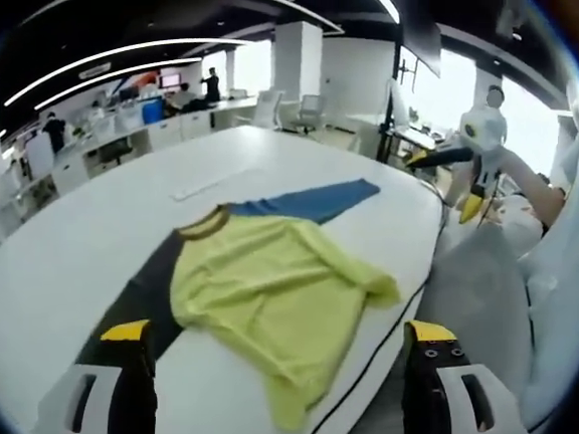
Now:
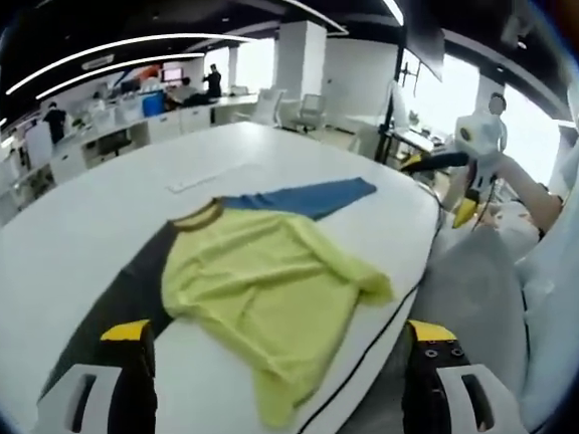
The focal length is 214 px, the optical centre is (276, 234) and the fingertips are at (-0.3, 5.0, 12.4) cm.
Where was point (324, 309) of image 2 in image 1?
[332, 313]
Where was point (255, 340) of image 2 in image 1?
[265, 346]
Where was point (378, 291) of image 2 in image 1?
[384, 293]
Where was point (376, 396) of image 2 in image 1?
[387, 394]
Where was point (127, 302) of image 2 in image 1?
[136, 313]
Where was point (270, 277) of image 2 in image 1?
[279, 283]
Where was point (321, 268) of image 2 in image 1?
[328, 272]
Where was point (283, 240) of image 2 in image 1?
[289, 244]
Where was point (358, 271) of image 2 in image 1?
[364, 274]
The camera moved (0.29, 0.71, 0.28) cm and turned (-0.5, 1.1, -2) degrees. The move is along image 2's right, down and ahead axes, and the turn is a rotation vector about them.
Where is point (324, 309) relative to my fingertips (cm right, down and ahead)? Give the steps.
Match in image 1: (332, 313)
Lens distortion: small
With the camera's turn undone = (332, 313) rotated by (0.5, -1.1, 2) degrees = (325, 312)
Shift in y = 312 - 309 = 3 px, too small to triangulate
Estimated depth ≈ 27.7 cm
Right of the camera ≈ 6.6 cm
Down from the camera ≈ 10.5 cm
Offset = (right, down, depth) - fingertips = (6.6, 10.5, 27.7) - (-0.3, 5.0, 12.4) = (6.9, 5.5, 15.3) cm
Is that point where the fingertips would close? no
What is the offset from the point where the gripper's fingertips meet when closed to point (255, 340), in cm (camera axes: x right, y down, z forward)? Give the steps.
Match in image 1: (265, 346)
Lens distortion: too large to triangulate
Estimated depth ≈ 23.7 cm
Right of the camera ≈ -2.6 cm
Down from the camera ≈ 13.0 cm
Offset = (right, down, depth) - fingertips = (-2.6, 13.0, 23.7) - (-0.3, 5.0, 12.4) = (-2.3, 8.0, 11.3) cm
Is that point where the fingertips would close? no
